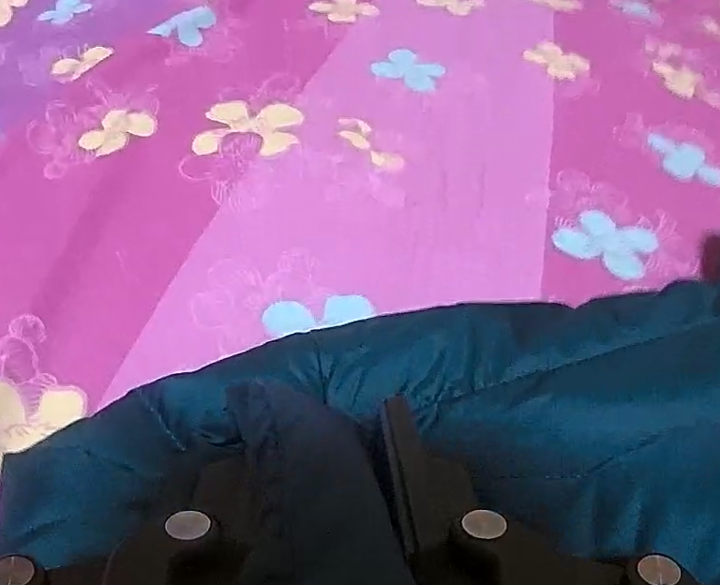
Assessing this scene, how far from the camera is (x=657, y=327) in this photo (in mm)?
155

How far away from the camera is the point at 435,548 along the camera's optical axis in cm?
8.0

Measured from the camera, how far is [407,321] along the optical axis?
0.154 m

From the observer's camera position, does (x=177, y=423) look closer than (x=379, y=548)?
No

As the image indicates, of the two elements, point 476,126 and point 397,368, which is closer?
point 397,368

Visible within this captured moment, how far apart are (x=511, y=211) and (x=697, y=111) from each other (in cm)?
17.6

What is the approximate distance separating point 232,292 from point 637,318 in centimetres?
12.3

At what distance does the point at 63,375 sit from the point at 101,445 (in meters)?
0.044

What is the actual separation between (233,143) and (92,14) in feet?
0.581

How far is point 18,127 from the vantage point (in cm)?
22.4

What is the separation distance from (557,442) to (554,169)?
0.139 m

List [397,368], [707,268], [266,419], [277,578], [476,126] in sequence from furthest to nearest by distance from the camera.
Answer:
[476,126]
[707,268]
[397,368]
[266,419]
[277,578]

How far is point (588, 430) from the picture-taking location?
0.129 m

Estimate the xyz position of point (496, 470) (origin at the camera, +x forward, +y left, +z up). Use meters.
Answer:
(0.127, -0.032, -0.041)

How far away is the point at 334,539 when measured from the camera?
84 mm

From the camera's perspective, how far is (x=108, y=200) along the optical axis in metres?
0.196

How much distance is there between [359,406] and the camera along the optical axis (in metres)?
0.140

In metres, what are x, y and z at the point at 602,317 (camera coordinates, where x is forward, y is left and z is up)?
(0.158, -0.071, -0.007)

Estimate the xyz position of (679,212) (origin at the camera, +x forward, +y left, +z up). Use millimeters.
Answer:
(223, -139, 34)

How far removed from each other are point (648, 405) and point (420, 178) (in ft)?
0.404

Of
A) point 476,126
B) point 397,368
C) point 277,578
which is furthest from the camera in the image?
point 476,126

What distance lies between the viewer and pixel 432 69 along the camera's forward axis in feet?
0.896
